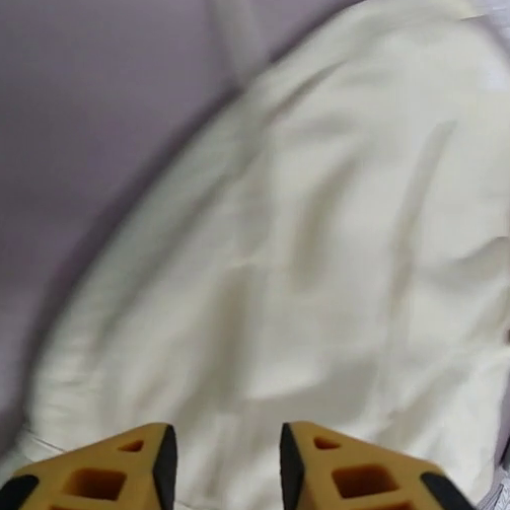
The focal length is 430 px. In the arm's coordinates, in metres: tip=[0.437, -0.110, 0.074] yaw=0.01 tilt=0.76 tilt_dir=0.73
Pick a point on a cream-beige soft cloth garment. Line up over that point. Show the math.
Cream-beige soft cloth garment: at (340, 283)
Where the gripper would land: (115, 379)
Error right in the picture ≈ 0.112 m
Error up in the picture ≈ 0.028 m
Picture right, in the arm's axes = (cos(yaw), sin(yaw)) = (cos(0.01), sin(0.01)) = (1.000, 0.010)
Picture up, in the arm's axes = (-sin(yaw), cos(yaw)) = (-0.010, 1.000)
Move = error right × picture right + error up × picture up = 0.112 × (1.000, 0.010) + 0.028 × (-0.010, 1.000) = (0.112, 0.029) m
Goal = tip + move = (0.437, -0.110) + (0.112, 0.029) = (0.549, -0.081) m
Length of the move = √(0.112² + 0.029²) = 0.116 m
Lined up to begin with (within 0.02 m)? 0.116 ≥ 0.02, so no
